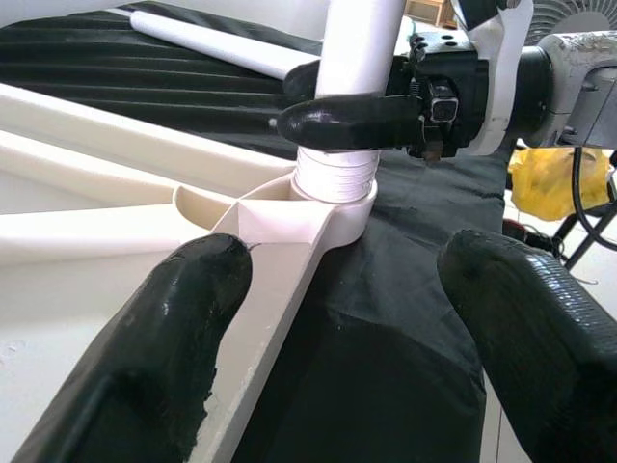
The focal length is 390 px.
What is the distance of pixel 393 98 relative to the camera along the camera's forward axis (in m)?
0.19

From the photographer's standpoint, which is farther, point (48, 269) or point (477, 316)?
point (48, 269)

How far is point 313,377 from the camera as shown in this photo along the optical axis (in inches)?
7.69

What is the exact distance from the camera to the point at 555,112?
7.72 inches

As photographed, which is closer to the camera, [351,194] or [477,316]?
[477,316]

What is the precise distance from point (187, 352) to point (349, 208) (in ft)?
0.62

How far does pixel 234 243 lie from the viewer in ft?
0.31

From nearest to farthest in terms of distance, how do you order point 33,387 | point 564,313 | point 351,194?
point 564,313 < point 33,387 < point 351,194

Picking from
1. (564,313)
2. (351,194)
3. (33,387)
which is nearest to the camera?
(564,313)

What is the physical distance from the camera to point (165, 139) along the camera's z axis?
0.28 m

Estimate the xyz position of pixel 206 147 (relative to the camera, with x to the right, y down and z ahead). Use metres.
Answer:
(-0.076, -0.062, 0.281)

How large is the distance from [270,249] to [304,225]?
2.5cm

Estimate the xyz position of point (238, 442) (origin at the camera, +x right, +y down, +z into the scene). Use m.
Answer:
(-0.031, 0.087, 0.165)

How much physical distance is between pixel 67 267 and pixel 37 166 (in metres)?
0.09

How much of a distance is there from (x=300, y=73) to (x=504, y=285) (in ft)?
0.69

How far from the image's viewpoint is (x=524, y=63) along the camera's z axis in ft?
0.64

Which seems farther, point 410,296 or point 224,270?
point 410,296

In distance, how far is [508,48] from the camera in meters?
0.18

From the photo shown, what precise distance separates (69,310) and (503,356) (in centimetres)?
20.6

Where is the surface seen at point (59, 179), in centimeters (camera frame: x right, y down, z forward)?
(-16.8, -3.6, 25.9)

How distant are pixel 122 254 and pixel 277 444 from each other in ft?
0.43

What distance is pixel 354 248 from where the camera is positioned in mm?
272

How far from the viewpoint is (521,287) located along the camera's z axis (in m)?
0.07
